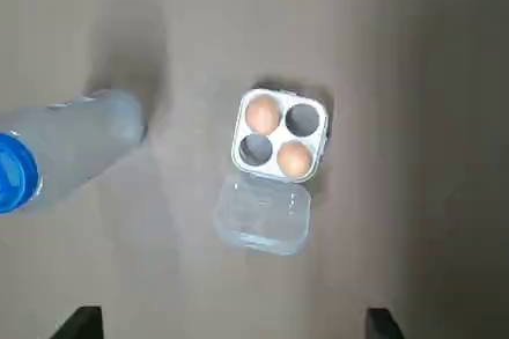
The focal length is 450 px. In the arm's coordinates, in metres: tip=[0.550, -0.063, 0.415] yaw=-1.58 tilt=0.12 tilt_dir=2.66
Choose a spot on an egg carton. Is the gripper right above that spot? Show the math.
Egg carton: pixel (281, 133)
Where the gripper would land: (276, 137)
Offset right in the picture ≈ 0.006 m
Offset up in the picture ≈ 0.005 m
Picture right, in the arm's axes = (cos(yaw), sin(yaw)) = (cos(-1.58), sin(-1.58)) = (-0.009, -1.000)
Picture up, in the arm's axes = (-sin(yaw), cos(yaw)) = (1.000, -0.009)
Move = offset right × picture right + offset up × picture up = 0.006 × (-0.009, -1.000) + 0.005 × (1.000, -0.009) = (0.005, -0.006) m
New position = tip + move = (0.550, -0.063) + (0.005, -0.006) = (0.555, -0.069) m
Distance to move = √(0.005² + (-0.006)²) = 0.008 m
Lined up (within 0.02 m)? 0.008 < 0.02, so yes
